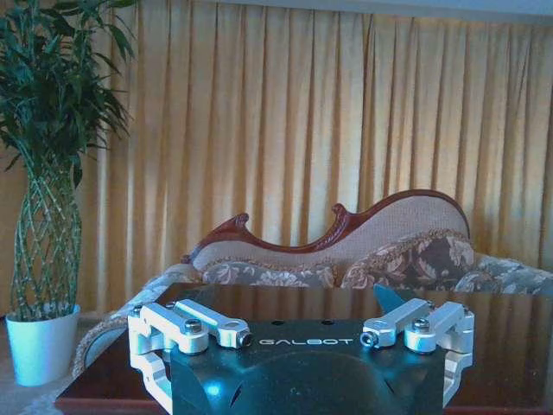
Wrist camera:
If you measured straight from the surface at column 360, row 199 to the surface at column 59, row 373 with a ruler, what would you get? 2.15 metres
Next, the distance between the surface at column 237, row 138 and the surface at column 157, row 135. 0.57 metres
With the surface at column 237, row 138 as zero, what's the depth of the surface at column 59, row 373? -0.69 metres
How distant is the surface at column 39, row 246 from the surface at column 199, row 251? 0.81 metres
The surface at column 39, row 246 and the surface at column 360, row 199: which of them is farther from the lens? The surface at column 360, row 199
